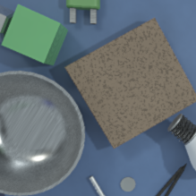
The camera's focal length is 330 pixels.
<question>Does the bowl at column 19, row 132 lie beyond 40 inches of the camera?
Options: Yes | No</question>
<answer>No</answer>
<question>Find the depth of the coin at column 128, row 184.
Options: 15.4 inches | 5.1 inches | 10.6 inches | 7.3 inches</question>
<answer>15.4 inches</answer>
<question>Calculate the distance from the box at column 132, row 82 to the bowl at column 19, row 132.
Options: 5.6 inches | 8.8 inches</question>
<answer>5.6 inches</answer>
